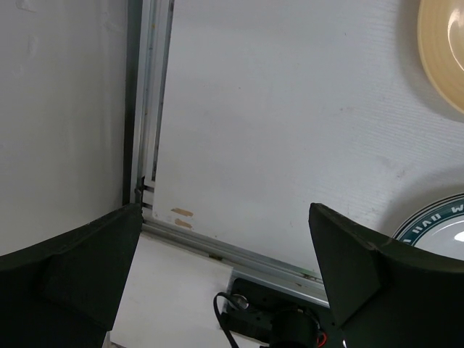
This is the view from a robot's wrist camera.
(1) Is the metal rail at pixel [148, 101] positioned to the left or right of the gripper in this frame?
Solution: Left.
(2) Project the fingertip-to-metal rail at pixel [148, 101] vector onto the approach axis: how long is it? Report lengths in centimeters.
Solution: Approximately 22.8 centimeters.
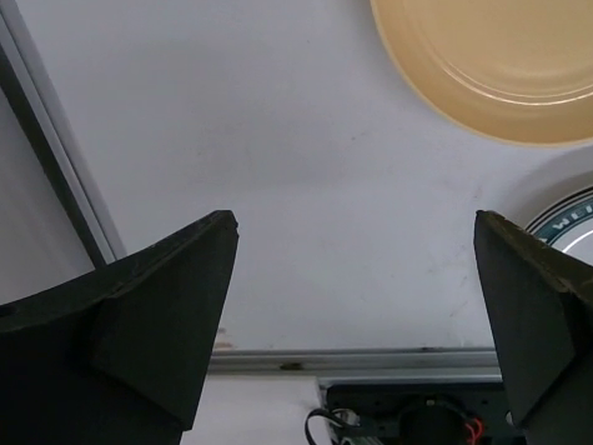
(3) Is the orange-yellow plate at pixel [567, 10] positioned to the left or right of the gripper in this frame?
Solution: Right.
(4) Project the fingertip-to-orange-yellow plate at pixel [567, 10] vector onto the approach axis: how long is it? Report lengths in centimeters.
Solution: Approximately 16.0 centimeters.
